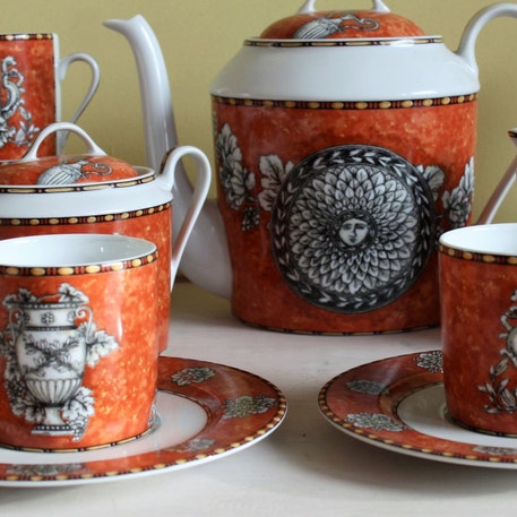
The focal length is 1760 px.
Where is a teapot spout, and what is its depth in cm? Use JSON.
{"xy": [164, 139], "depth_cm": 95.4}
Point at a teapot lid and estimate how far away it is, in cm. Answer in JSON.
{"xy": [342, 19], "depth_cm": 91.3}
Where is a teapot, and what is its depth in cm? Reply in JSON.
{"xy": [335, 162], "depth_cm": 88.9}
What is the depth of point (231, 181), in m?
0.927
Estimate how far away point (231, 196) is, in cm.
93.1
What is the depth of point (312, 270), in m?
0.908
